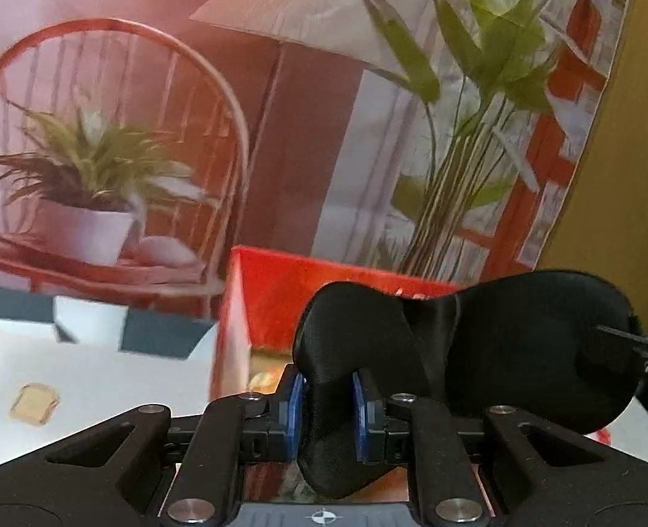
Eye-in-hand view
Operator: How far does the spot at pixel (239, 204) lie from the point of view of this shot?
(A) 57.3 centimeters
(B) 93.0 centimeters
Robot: A
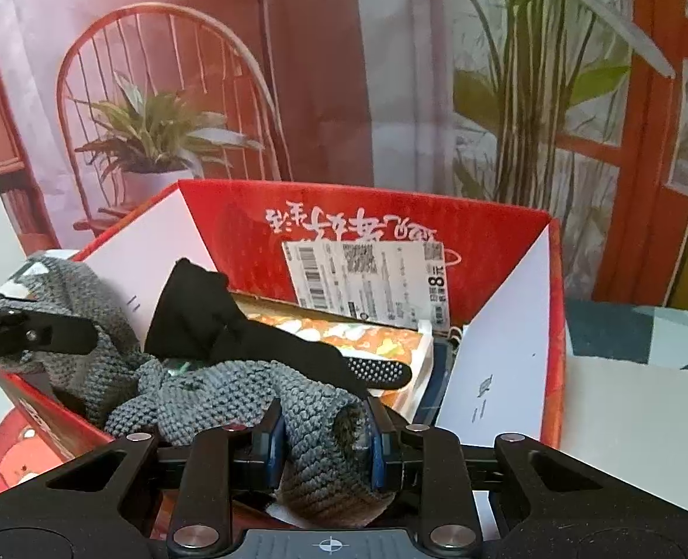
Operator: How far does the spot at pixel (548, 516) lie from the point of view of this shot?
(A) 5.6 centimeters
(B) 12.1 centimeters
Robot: A
